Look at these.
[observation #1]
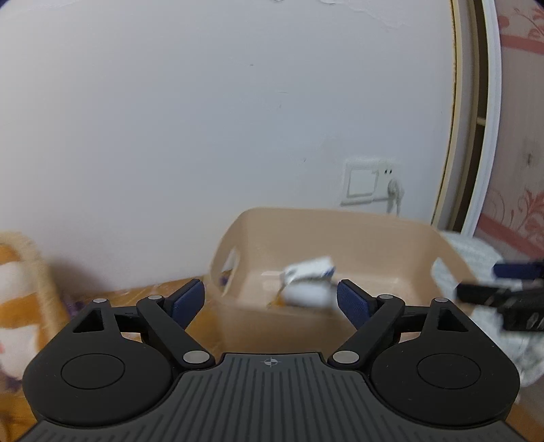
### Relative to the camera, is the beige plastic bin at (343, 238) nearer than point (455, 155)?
yes

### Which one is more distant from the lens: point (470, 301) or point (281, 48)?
point (281, 48)

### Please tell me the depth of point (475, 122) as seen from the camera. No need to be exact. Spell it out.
fifty-three centimetres

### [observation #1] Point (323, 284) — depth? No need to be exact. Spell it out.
nineteen centimetres

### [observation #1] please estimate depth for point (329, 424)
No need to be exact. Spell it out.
four centimetres

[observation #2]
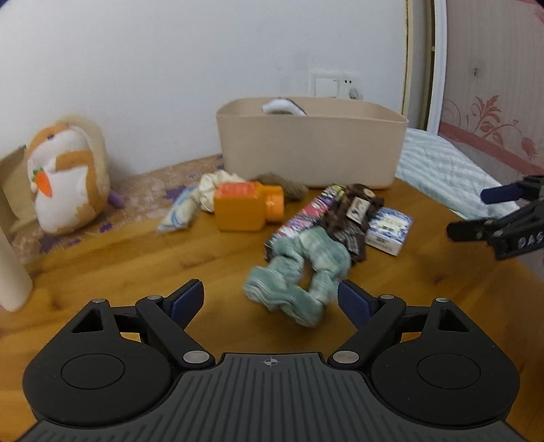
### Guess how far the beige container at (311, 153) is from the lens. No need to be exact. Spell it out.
thirty-four centimetres

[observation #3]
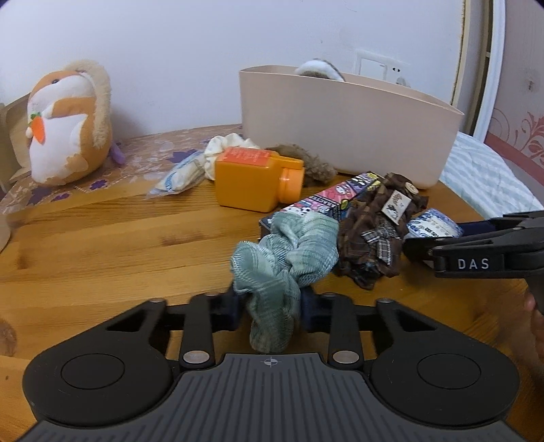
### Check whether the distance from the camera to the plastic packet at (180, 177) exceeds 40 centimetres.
no

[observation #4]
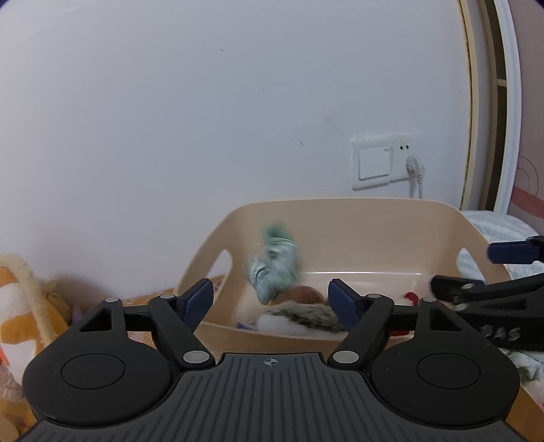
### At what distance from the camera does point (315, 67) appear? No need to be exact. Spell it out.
thirty-one centimetres

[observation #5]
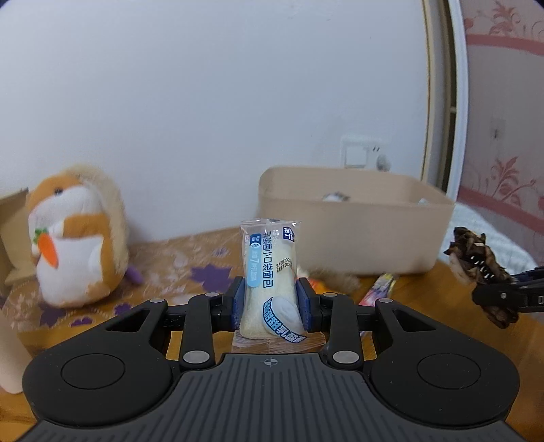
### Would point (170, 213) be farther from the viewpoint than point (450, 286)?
yes

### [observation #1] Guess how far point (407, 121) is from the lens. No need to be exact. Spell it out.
forty-six centimetres

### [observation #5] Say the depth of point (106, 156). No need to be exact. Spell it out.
thirty-five centimetres

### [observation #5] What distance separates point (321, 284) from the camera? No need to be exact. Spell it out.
twenty-six centimetres

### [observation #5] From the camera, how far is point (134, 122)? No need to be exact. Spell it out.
thirty-six centimetres

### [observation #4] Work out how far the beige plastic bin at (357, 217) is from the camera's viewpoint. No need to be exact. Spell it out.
thirty-two centimetres

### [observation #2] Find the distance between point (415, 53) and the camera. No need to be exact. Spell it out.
sixty centimetres

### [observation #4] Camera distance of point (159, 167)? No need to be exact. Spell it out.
thirty-one centimetres

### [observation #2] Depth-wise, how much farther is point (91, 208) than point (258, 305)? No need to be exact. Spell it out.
eight centimetres

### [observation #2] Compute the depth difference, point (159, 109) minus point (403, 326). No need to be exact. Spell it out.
thirty-five centimetres

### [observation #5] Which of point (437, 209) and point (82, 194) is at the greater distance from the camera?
point (437, 209)

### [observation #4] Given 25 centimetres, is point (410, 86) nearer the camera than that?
no

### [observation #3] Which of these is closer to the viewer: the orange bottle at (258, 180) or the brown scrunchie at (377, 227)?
the brown scrunchie

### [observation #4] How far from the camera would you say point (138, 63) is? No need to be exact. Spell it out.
twenty-four centimetres

